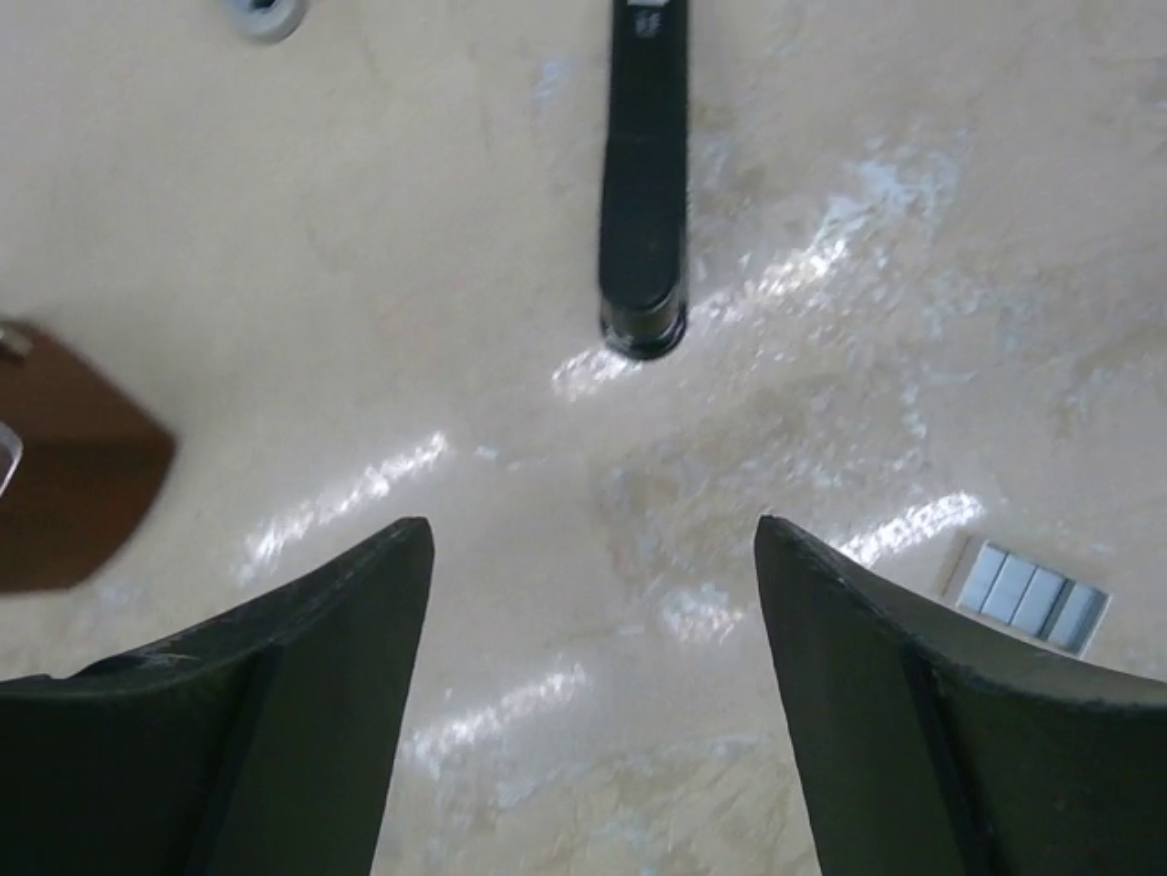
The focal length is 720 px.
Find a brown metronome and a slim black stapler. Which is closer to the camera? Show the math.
Brown metronome: pixel (64, 475), depth ≈ 28.0 cm
Slim black stapler: pixel (644, 183), depth ≈ 23.9 cm
Compare the depths: 23.9 < 28.0
Answer: slim black stapler
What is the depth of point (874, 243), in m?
0.292
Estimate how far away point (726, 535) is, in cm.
30.5
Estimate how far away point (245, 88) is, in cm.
31.6
